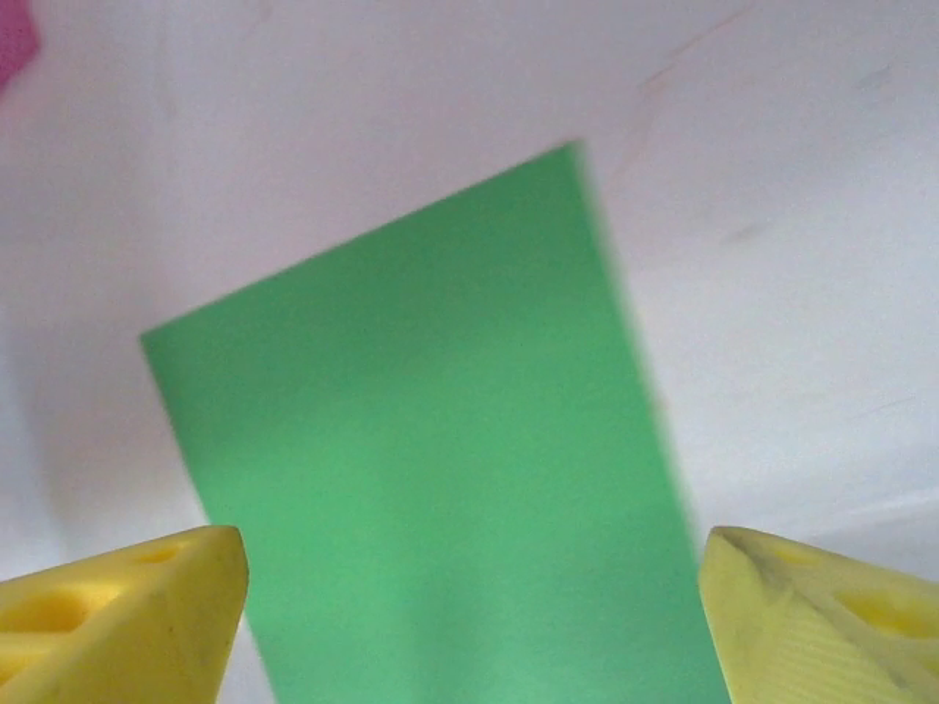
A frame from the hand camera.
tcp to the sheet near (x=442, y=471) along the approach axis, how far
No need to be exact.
8 cm.

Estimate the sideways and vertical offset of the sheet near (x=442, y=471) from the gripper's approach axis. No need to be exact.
Left by 1 cm, down by 4 cm.

